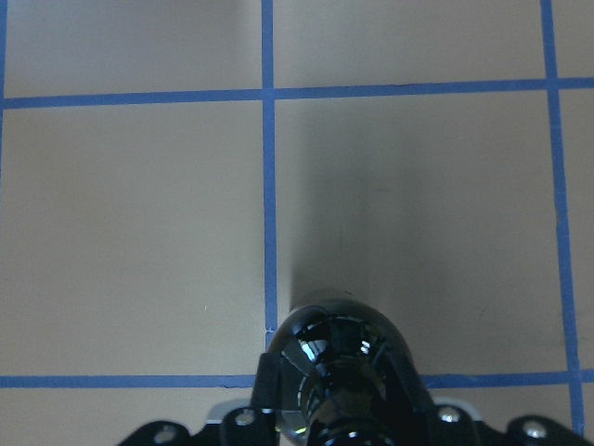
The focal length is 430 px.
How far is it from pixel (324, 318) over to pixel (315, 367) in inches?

0.9 inches.

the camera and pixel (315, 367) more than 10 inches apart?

No.

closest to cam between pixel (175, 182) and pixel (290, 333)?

Pixel (290, 333).

